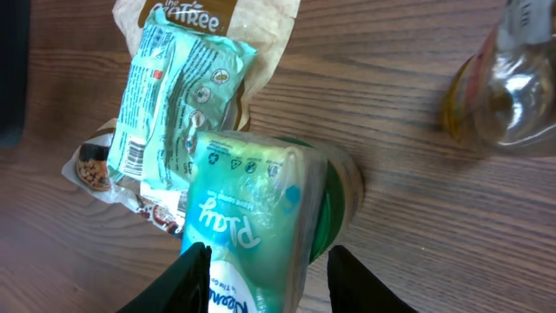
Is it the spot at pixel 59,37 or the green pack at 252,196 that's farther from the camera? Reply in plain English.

The spot at pixel 59,37 is further.

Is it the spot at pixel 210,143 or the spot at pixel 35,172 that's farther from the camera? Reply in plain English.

The spot at pixel 35,172 is further.

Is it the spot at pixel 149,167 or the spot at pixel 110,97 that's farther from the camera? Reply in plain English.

The spot at pixel 110,97 is further.

